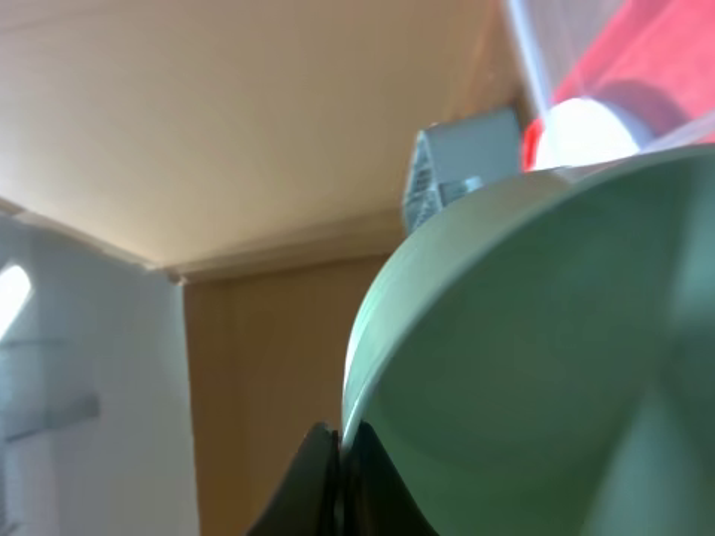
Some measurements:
> is the point at (137, 343) more distant from the lens than the point at (5, 66)
Return a boolean.
True
> What is the distance between the point at (78, 81) and the point at (395, 139), measured point to point? No need to be exact.
Roughly 427 mm in a straight line.
> I want to know how far the point at (78, 81) is from the camera. No need to be exact.
It's roughly 527 mm from the lens.
> What is the distance between the camera and the point at (458, 192)? No need to be exact.
About 534 mm.
> Estimate depth: the point at (395, 139). No need to be exact.
739 mm or so.
> From the camera, how far is the point at (411, 115)? No need to be exact.
It's 691 mm away.
